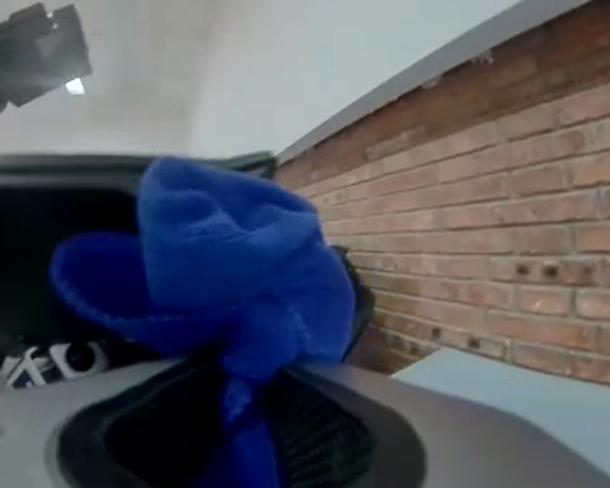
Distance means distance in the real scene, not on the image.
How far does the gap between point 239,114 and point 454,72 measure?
1232mm

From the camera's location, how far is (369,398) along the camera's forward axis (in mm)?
76

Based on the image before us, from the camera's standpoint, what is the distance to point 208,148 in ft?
7.114

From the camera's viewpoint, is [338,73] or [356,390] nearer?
[356,390]

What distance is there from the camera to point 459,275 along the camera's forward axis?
0.637 metres

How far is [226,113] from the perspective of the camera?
5.440 feet

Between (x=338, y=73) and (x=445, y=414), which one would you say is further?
(x=338, y=73)

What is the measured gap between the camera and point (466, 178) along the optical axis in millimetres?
600

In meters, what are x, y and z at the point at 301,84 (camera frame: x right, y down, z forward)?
(0.005, -0.580, 0.895)

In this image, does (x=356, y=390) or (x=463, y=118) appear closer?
(x=356, y=390)

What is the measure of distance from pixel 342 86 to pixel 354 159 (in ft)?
0.859

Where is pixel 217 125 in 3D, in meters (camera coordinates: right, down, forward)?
(-0.647, -0.912, 1.864)

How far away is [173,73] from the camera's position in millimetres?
2430

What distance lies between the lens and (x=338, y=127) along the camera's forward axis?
34.65 inches

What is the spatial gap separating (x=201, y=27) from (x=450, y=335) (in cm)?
277.7

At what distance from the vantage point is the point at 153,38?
182.2cm

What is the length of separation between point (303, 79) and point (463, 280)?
81.7 cm

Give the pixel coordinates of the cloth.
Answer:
(232,273)
